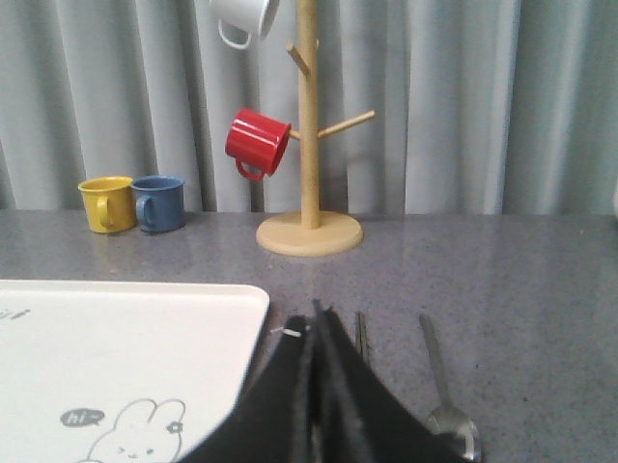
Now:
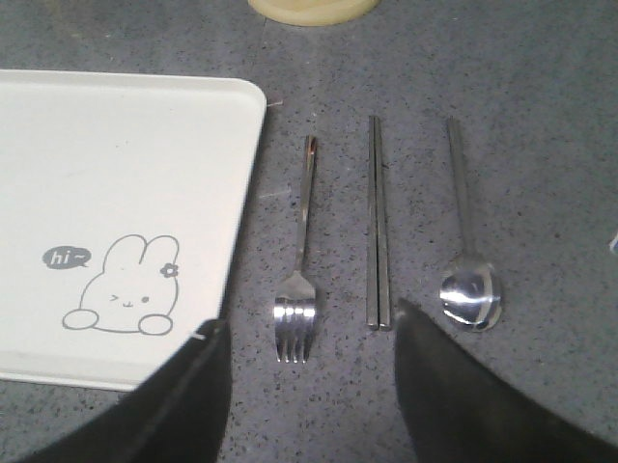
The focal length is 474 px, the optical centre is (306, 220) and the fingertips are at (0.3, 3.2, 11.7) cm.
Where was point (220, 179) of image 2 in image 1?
[226, 357]
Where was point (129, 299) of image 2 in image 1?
[135, 451]
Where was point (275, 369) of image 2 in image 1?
out of view
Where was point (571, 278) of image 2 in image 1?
[542, 433]
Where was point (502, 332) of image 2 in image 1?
out of view
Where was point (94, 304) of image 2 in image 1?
[101, 455]
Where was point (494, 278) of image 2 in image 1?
[475, 435]
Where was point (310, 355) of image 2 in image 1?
out of view
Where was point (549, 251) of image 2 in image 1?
[520, 411]
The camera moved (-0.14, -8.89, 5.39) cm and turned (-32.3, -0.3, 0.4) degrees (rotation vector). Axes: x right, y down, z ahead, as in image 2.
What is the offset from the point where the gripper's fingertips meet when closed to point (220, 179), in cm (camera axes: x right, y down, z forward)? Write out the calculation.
Match in image 1: (226, 357)
Lens distortion: small
With the camera's turn undone = (226, 357) rotated by (32.3, 0.3, -0.4) degrees = (229, 83)
Shift in y = 83 - 179 = -96 px
Pixels from centre = 83 - 220 = -137 px
Depth = (focal length * move down - pixels from centre * move ahead) / shift = (474 * (-8.89) - (-137) * 5.39) / (-96) = (-4213.86 - (-738.43)) / (-96) = -3475.43 / (-96) = 36.2 cm
Right of the camera = (x - centre x) * depth / focal length = (220 - 306) * 36.2 / 474 = -6.6 cm
Down from the camera = (y - centre y) * depth / focal length = (179 - 220) * 36.2 / 474 = -3.1 cm
Offset = (right, down, depth) - fingertips = (-6.6, -3.1, 36.2) - (0.3, 3.2, 11.7) = (-6.9, -6.3, 24.5) cm
Between the fingers? no
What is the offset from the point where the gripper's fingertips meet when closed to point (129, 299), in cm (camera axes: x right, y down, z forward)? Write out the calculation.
Match in image 1: (135, 451)
Lens distortion: small
With the camera's turn undone = (135, 451) rotated by (32.3, 0.3, -0.4) degrees = (155, 168)
Shift in y = 168 - 299 = -131 px
Pixels from centre = 168 - 220 = -52 px
Depth = (focal length * move down - pixels from centre * move ahead) / shift = (474 * (-8.89) - (-52) * 5.39) / (-131) = (-4213.86 - (-280.28)) / (-131) = -3933.58 / (-131) = 30.0 cm
Right of the camera = (x - centre x) * depth / focal length = (129 - 306) * 30.0 / 474 = -11.2 cm
Down from the camera = (y - centre y) * depth / focal length = (299 - 220) * 30.0 / 474 = 5.0 cm
Offset = (right, down, depth) - fingertips = (-11.2, 5.0, 30.0) - (0.3, 3.2, 11.7) = (-11.5, 1.8, 18.3) cm
Between the fingers? no
